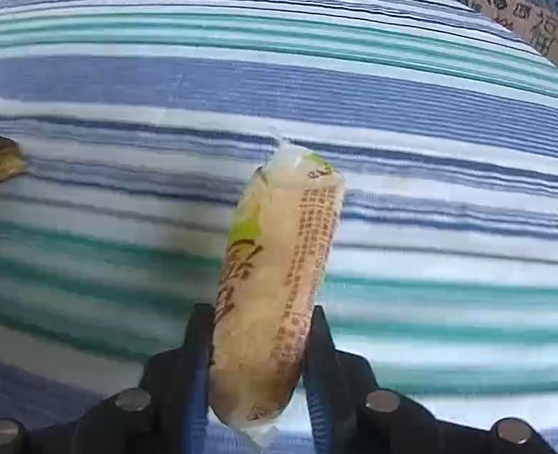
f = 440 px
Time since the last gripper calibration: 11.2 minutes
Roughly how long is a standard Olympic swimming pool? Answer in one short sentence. A standard Olympic swimming pool is 50 metres long.
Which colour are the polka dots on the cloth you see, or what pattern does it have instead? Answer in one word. Stripes
Checking: how far is the spot at pixel (139, 331) from the long beige snack packet at (278, 264)? In millimetres, please. 68 mm
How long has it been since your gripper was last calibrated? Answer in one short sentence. It has been 11.2 minutes since my gripper was last calibrated.
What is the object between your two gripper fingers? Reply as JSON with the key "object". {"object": "long wrapped snack packet"}
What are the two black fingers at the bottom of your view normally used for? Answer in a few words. Gripping and holding objects
